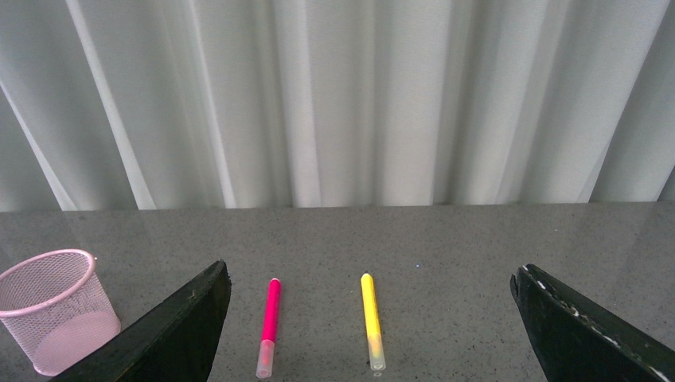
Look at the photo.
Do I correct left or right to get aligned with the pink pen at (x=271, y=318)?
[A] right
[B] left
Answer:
B
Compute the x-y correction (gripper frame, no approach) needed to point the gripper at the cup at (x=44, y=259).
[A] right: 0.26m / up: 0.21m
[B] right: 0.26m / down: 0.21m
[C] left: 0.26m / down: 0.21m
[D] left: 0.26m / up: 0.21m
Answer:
C
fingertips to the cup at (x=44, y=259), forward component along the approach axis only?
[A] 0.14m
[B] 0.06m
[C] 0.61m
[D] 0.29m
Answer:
D
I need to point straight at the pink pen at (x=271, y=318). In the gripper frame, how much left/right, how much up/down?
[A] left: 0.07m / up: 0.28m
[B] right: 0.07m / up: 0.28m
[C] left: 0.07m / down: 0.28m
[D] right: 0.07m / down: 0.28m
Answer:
C
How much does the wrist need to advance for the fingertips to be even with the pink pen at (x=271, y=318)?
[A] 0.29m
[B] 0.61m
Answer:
A
